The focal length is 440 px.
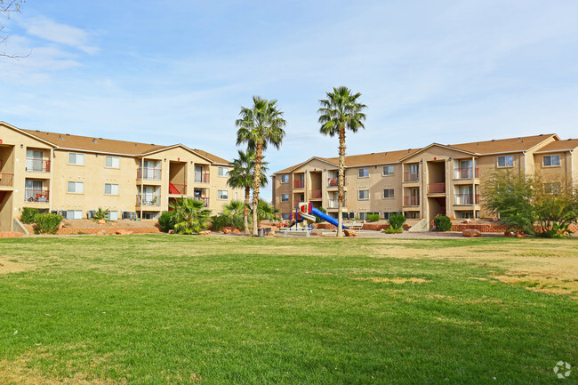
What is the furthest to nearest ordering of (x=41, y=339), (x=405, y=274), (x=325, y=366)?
(x=405, y=274) → (x=41, y=339) → (x=325, y=366)

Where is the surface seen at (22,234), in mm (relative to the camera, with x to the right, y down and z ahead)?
(-20692, 3247, 34281)

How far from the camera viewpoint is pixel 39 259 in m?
16.7

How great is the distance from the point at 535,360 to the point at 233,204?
39.6 metres

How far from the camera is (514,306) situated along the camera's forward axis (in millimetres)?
8469

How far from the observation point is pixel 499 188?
3722 cm

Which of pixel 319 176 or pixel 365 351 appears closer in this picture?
pixel 365 351

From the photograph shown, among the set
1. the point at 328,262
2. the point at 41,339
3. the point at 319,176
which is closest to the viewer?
the point at 41,339

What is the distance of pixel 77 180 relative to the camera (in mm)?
45875

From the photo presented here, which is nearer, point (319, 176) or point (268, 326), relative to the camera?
point (268, 326)

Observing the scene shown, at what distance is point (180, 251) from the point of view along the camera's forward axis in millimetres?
20969

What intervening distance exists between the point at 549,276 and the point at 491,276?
1612 mm

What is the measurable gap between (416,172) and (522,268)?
42584mm

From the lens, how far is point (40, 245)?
75.7 feet

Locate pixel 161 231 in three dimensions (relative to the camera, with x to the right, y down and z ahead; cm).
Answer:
(-1226, 376, 4241)

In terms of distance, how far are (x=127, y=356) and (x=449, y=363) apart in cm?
399

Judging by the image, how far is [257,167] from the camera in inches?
1459

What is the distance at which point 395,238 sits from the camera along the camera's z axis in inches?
1299

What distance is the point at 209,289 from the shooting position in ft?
34.0

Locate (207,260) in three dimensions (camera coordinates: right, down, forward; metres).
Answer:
(-3.06, 2.58, 16.61)

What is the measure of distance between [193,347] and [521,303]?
651 centimetres

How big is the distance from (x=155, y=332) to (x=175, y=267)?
8205 mm
